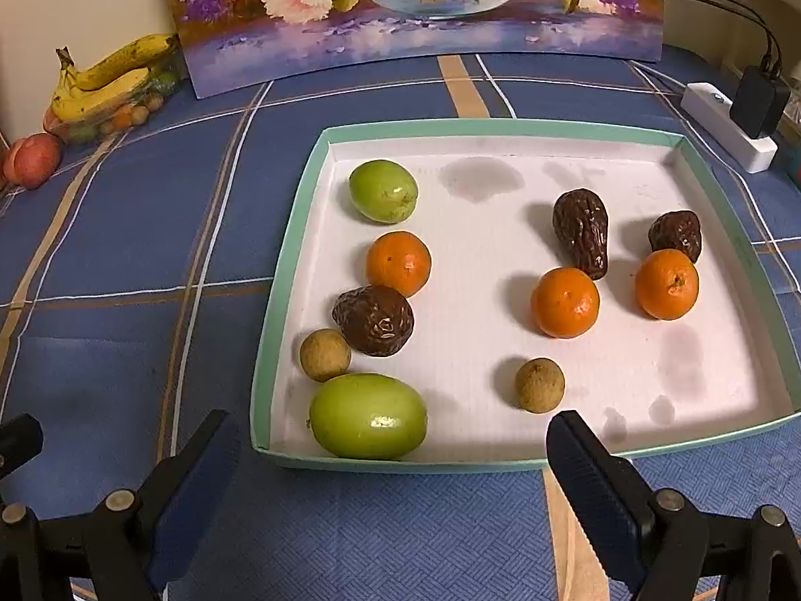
In this shot, the vertical image direction of the power strip with respect to the green fruit at (361,415) is up.
Pushing the power strip to the green fruit at (361,415) moves it, in depth from the camera, closer
Carrying the power strip to the green fruit at (361,415) means a horizontal move to the left in the frame.
Moving the white tray at (712,375) over to the green fruit at (361,415) requires a horizontal shift in the frame to the left.
